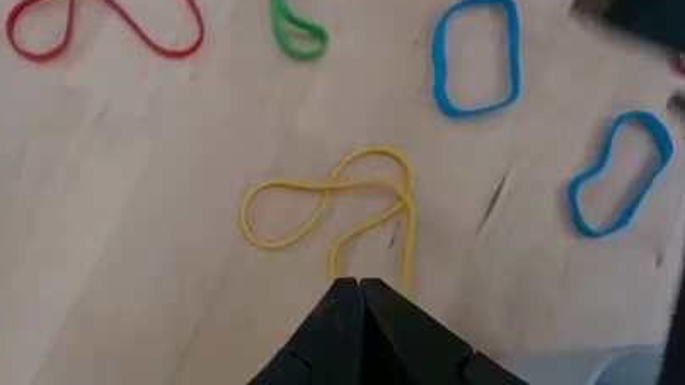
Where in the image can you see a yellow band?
(329,186)

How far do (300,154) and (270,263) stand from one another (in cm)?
4.9

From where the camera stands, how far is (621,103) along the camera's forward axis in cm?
29.1

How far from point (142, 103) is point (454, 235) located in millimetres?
146

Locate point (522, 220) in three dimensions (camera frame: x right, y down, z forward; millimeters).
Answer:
(81, 13, 260)

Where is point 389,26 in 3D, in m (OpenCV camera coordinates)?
(0.021, -0.078, 0.264)

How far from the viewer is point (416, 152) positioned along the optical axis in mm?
253

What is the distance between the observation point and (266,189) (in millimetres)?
230

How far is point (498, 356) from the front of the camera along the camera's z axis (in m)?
0.242

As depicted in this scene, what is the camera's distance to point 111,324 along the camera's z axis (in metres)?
0.202

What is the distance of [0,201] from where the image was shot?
0.200 metres

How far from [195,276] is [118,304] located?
0.031 m

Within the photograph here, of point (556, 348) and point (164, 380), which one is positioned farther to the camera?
point (556, 348)

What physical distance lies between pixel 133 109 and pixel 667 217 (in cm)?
25.5

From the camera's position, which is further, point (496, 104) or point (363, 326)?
point (496, 104)

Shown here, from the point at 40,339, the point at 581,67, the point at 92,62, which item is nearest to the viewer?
the point at 40,339

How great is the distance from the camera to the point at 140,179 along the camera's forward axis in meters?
0.216

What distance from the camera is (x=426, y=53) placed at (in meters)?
0.266
